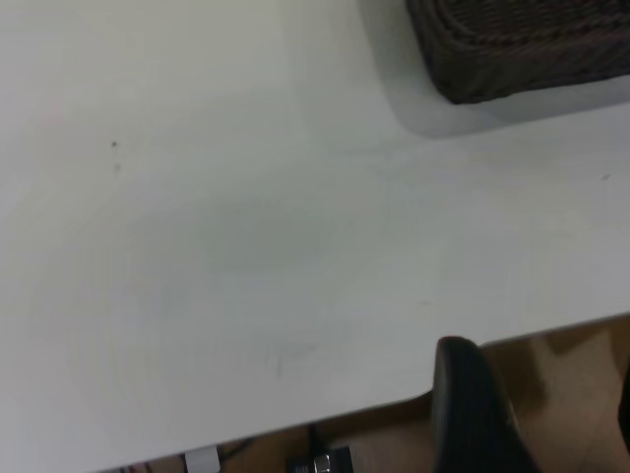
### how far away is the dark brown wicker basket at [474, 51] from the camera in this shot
15.1 inches

